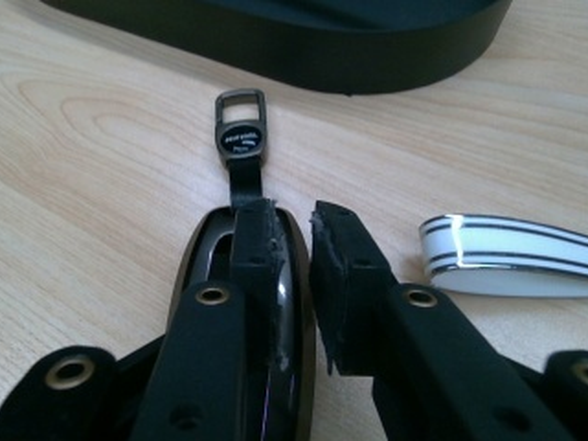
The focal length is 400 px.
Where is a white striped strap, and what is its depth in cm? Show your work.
Position in the image: (533, 256)
Endpoints: (533, 297), (537, 222)
Size in the image = √((537 − 533)² + (297 − 222)²) = 75 px
Physical size ≈ 2.2 cm
Distance = focal length × physical size ÷ size in the image = 400 × 2.2 ÷ 75 = 11.7 cm
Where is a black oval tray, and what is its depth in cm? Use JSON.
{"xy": [285, 43], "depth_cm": 16.3}
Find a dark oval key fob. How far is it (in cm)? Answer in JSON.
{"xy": [201, 252], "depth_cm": 10.3}
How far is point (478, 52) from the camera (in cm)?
17.8
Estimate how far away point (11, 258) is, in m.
0.14
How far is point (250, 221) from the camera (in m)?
0.09
